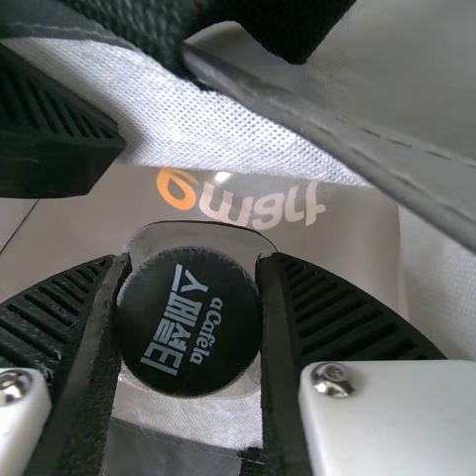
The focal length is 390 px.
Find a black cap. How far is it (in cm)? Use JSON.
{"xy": [188, 322], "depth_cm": 9.4}
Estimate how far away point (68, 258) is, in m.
0.231
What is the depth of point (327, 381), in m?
0.063
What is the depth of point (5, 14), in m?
0.086
